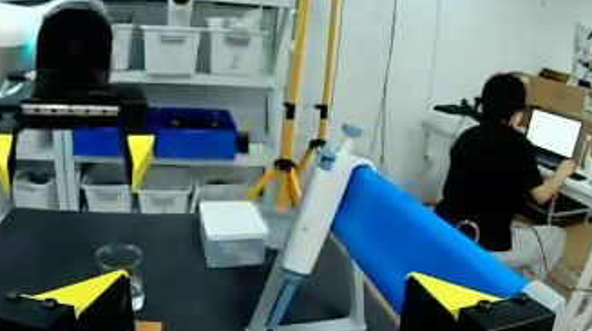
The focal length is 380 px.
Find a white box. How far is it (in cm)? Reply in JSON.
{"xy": [232, 226], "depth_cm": 63.1}
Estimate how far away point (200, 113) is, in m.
2.350
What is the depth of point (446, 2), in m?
2.599
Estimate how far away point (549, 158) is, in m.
1.583
